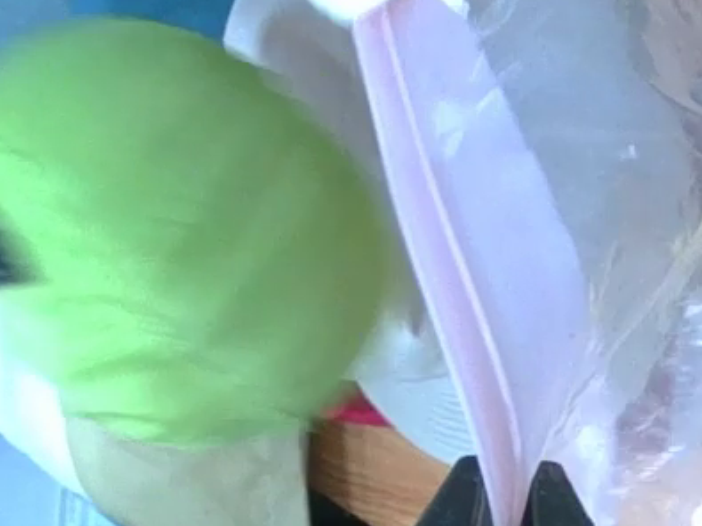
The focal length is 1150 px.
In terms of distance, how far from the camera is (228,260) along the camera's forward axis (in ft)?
0.74

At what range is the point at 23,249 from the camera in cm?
24.1

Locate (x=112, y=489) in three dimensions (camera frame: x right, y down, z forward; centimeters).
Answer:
(-13.1, 12.8, 65.8)

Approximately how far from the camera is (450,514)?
0.384ft

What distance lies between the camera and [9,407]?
714 millimetres

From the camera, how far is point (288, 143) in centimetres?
24.0

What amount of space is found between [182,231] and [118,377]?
0.03 m

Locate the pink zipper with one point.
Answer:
(438,160)

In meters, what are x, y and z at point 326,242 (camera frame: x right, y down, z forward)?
(-0.004, -0.004, 0.234)

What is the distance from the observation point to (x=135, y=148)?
0.752ft

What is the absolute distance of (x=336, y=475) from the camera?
0.69m

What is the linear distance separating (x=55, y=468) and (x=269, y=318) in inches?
20.01

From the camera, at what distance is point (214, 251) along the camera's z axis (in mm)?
225

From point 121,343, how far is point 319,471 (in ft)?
1.59
